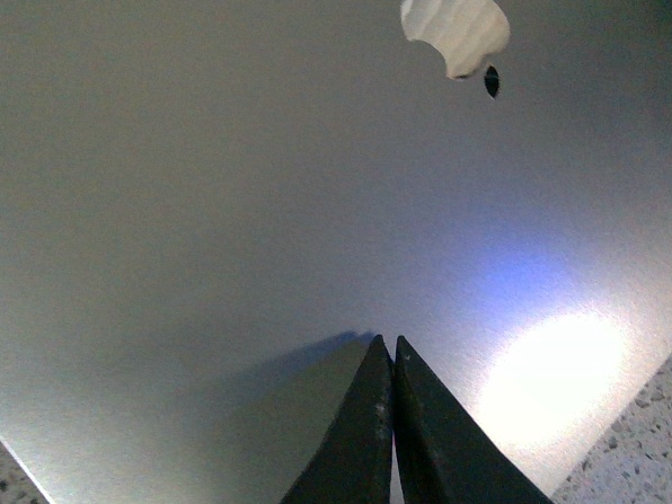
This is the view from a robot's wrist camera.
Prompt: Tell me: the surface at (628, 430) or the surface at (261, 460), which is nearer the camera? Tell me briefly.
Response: The surface at (261, 460) is nearer.

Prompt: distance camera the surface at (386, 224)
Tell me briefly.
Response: Roughly 108 millimetres.

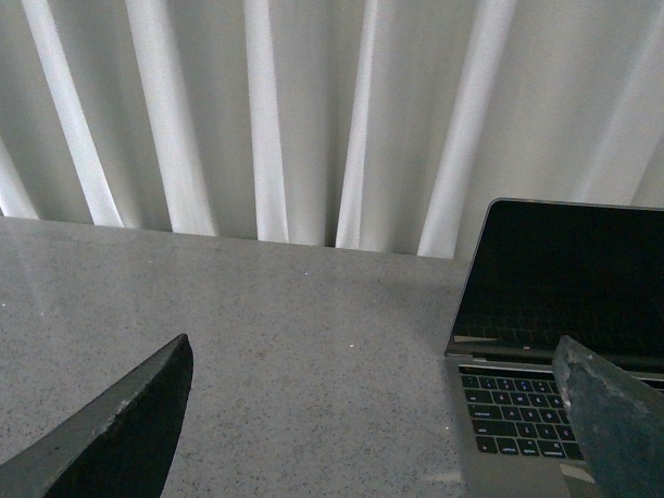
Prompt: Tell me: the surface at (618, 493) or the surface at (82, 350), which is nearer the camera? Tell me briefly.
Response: The surface at (618, 493) is nearer.

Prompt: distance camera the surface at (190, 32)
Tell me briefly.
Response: Roughly 560 millimetres.

